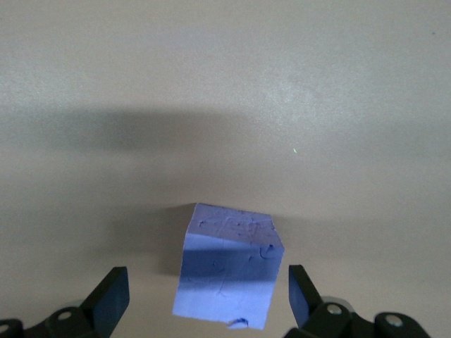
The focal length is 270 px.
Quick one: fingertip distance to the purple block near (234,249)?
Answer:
0.019 m
